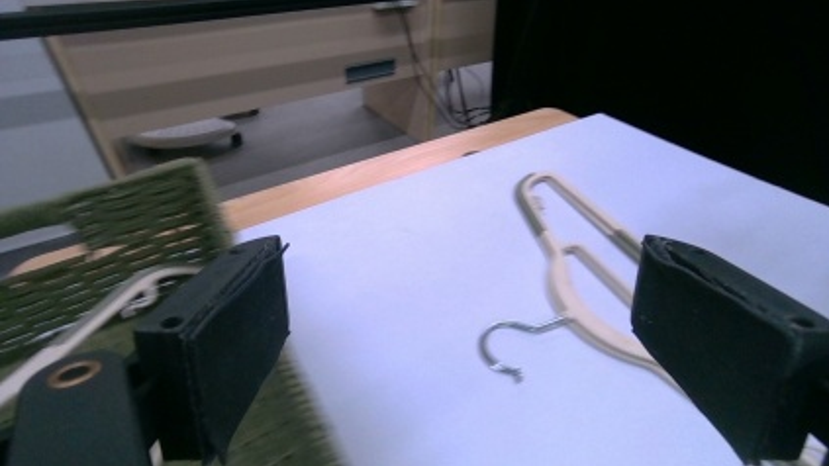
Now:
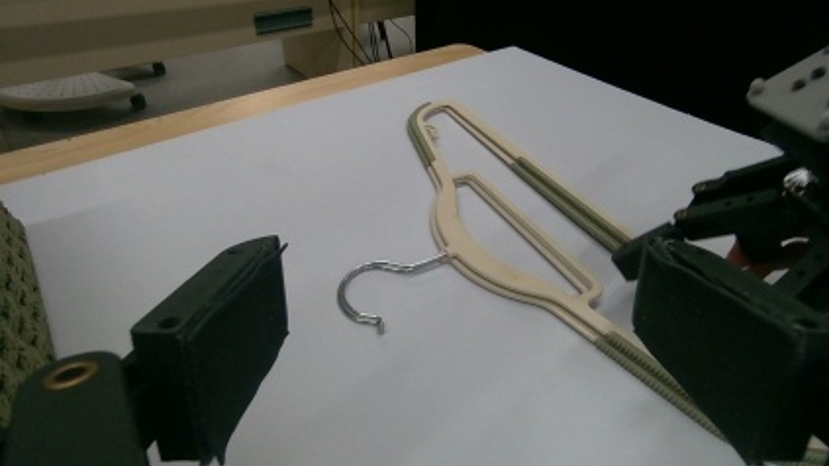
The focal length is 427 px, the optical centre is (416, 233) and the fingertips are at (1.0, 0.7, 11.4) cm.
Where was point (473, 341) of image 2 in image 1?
[595, 395]
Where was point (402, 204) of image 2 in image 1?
[520, 270]
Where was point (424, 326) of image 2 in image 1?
[552, 378]
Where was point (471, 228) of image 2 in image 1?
[582, 294]
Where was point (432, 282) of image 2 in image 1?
[554, 342]
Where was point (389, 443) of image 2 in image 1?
out of view
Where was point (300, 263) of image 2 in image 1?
[445, 320]
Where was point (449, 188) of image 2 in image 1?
[559, 257]
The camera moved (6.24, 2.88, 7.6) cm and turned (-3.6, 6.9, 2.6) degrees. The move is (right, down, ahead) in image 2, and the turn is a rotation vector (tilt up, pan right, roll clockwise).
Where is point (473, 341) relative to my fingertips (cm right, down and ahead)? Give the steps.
Same point in image 1: (595, 395)
Lens distortion: small
Without the rotation = (595, 395) rotated by (3.6, -6.9, -2.6) degrees = (540, 352)
Shift in x = 540 - 473 = 67 px
Pixels from centre = 540 - 416 = 124 px
Depth = (focal length * move right - pixels from centre * move ahead) / shift = (427 * 6.24 - 124 * 7.6) / 67 = (2664.48 - 942.4) / 67 = 1722.08 / 67 = 25.7 cm
Right of the camera = (x - centre x) * depth / focal length = (473 - 416) * 25.7 / 427 = 3.4 cm
Down from the camera = (y - centre y) * depth / focal length = (341 - 233) * 25.7 / 427 = 6.5 cm
From the fingertips = (right, down, depth) - fingertips = (3.4, 6.5, 25.7) - (1.0, 0.7, 11.4) = (2.4, 5.8, 14.3) cm
Between the fingers? no
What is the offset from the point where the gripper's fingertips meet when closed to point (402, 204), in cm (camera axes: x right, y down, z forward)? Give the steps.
Same point in image 1: (520, 270)
Lens distortion: small
Without the rotation = (520, 270) rotated by (3.6, -6.9, -2.6) degrees = (468, 239)
Shift in x = 468 - 402 = 66 px
Pixels from centre = 468 - 416 = 52 px
Depth = (focal length * move right - pixels from centre * move ahead) / shift = (427 * 6.24 - 52 * 7.6) / 66 = (2664.48 - 395.2) / 66 = 2269.28 / 66 = 34.4 cm
Right of the camera = (x - centre x) * depth / focal length = (402 - 416) * 34.4 / 427 = -1.1 cm
Down from the camera = (y - centre y) * depth / focal length = (204 - 233) * 34.4 / 427 = -2.3 cm
From the fingertips = (right, down, depth) - fingertips = (-1.1, -2.3, 34.4) - (1.0, 0.7, 11.4) = (-2.1, -3.0, 23.0) cm
Between the fingers? no
